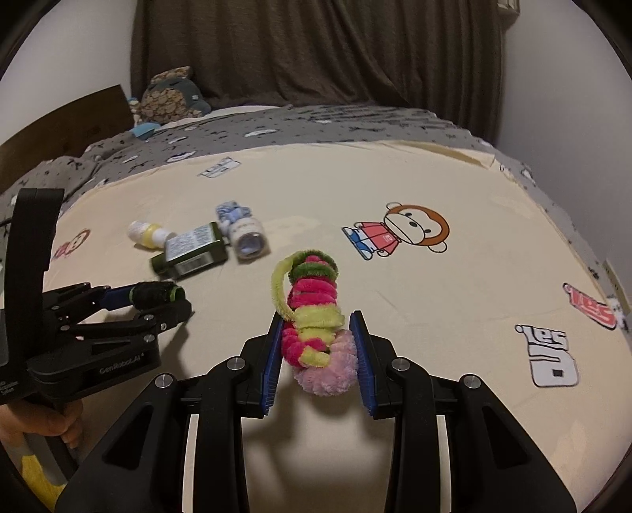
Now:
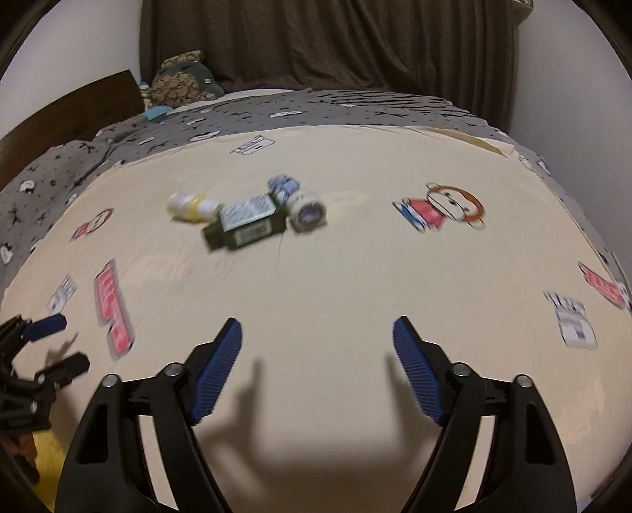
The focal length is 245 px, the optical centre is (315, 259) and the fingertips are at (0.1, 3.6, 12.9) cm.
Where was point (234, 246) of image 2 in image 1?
[177, 276]
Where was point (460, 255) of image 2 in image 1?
[410, 286]
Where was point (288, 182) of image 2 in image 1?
[235, 209]
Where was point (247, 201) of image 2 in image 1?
[191, 231]
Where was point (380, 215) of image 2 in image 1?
[326, 242]
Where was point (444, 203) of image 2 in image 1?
[402, 225]
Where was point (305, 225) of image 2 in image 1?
[245, 256]
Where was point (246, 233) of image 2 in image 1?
[187, 264]
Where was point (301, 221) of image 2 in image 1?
[240, 251]
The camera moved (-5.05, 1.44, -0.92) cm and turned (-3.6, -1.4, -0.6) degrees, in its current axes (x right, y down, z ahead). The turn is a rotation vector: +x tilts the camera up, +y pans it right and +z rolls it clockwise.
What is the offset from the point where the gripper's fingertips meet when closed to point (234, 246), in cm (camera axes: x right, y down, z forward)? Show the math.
Same point in image 1: (177, 276)
Lens distortion: too large to triangulate
Depth ≈ 22.0 cm
Right of the camera ≈ -7.7 cm
Down from the camera ≈ -1.2 cm
From the fingertips = (right, down, depth) - fingertips = (-7.7, -1.2, 22.0) - (0.1, 3.6, 12.9) = (-7.8, -4.8, 9.1) cm
Is that point where the fingertips would close? no
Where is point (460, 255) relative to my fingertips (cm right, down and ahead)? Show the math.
Same point in image 1: (410, 286)
Lens distortion: too large to triangulate
Depth ≈ 19.5 cm
Right of the camera ≈ 13.2 cm
Down from the camera ≈ -0.4 cm
From the fingertips = (right, down, depth) - fingertips = (13.2, -0.4, 19.5) - (0.1, 3.6, 12.9) = (13.1, -4.0, 6.6) cm
Is that point where the fingertips would close? no
